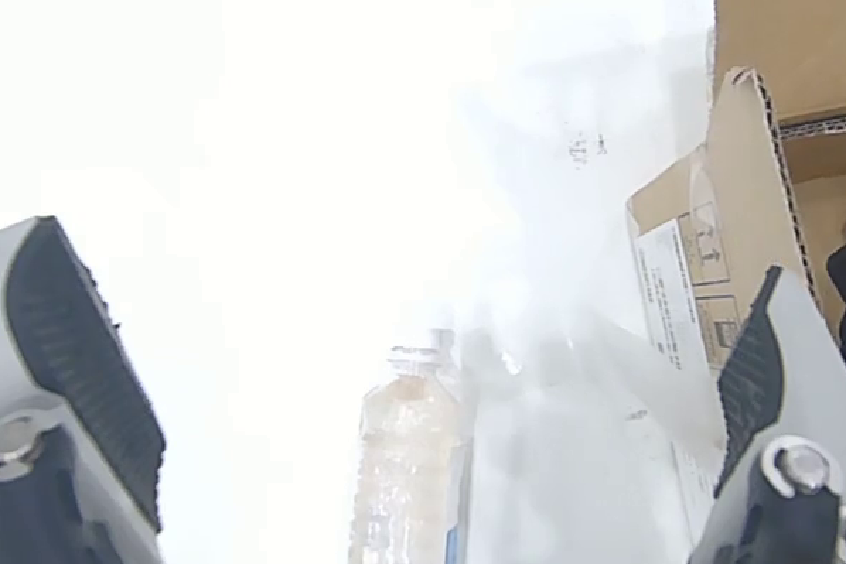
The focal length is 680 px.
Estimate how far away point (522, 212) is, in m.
0.435
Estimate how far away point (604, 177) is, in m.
0.435
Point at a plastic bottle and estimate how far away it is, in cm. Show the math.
Location: (413, 423)
Endpoints: (357, 493), (461, 504)
Size in pixels = √((461 − 357)² + (504 − 493)²) = 105 px
True size ≈ 6.3 cm
Depth = focal length × true size ÷ size in pixels = 680 × 6.3 ÷ 105 = 40.8 cm
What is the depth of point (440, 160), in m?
0.443
